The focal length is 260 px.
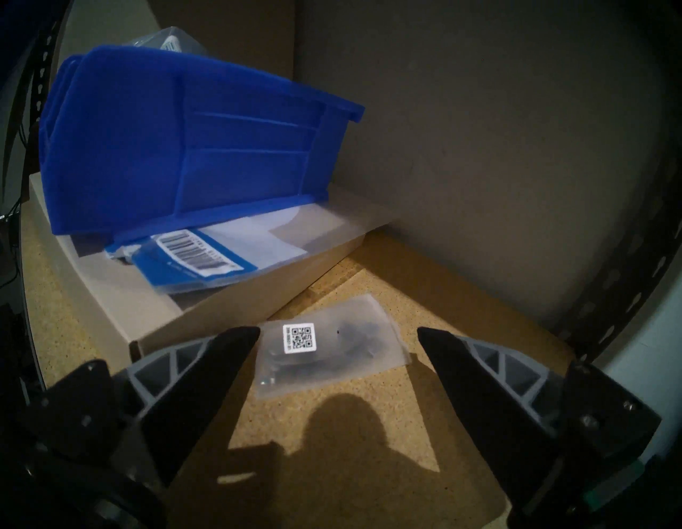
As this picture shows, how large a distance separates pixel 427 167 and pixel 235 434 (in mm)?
279

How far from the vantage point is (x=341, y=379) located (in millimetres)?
134

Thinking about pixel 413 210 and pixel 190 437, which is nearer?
pixel 190 437

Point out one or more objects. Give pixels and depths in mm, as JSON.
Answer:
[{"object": "blue-labelled packet", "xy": [195, 259], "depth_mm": 103}, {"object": "flat tan box", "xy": [220, 306], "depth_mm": 106}]

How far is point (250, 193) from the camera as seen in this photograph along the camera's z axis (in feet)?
0.489

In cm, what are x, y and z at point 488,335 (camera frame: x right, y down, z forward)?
(12.2, 5.9, 20.0)

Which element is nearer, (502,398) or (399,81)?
(502,398)

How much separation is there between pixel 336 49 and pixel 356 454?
0.381 m

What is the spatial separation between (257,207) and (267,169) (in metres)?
0.024

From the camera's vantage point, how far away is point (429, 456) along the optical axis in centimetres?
11.1

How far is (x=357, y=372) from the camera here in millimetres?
140

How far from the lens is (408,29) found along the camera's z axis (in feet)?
0.746

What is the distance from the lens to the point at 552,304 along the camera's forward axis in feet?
0.770

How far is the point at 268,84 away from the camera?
11.3cm

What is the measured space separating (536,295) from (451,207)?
0.412ft

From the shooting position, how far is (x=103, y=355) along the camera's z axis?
0.329ft

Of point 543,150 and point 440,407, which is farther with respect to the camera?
point 543,150

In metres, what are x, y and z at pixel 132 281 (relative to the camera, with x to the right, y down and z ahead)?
(-0.079, 0.007, 0.089)
